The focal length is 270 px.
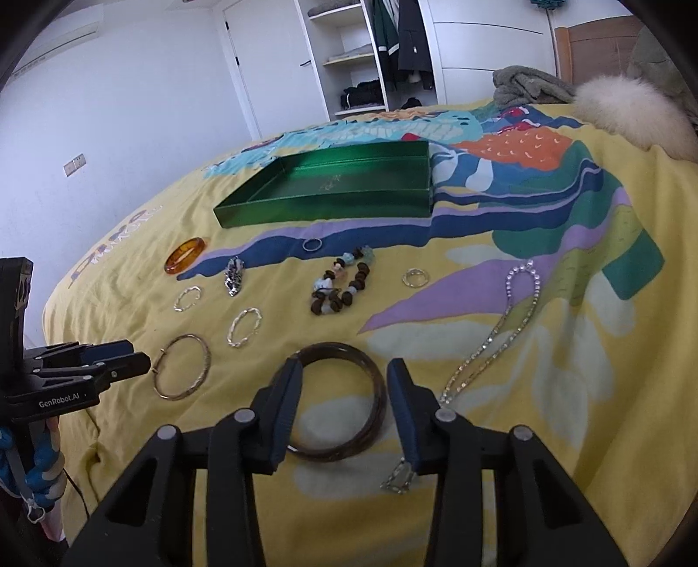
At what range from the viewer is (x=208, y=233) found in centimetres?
38.0

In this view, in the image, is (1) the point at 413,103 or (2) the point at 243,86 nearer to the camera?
(1) the point at 413,103

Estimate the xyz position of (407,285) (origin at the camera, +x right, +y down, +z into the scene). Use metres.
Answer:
(0.048, -0.006, 0.206)

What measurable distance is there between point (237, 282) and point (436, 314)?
197 mm

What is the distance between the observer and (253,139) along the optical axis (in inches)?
92.10

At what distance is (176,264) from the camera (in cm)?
34.3

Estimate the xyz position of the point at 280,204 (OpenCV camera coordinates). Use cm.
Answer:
(-8.1, -11.1, 31.4)

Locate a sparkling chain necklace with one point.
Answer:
[502,332]

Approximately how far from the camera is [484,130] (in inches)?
19.57

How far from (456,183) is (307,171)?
11.46 inches

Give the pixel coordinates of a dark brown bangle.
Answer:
(349,399)

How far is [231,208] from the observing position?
0.339 meters

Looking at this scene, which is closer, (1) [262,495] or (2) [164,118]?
(1) [262,495]

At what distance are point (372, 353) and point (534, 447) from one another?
0.118 m

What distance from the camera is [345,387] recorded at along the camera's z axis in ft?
0.509

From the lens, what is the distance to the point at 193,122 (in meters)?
1.667

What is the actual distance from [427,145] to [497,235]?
0.242m

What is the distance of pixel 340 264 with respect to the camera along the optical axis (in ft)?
0.794

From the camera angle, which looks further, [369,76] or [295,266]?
[369,76]
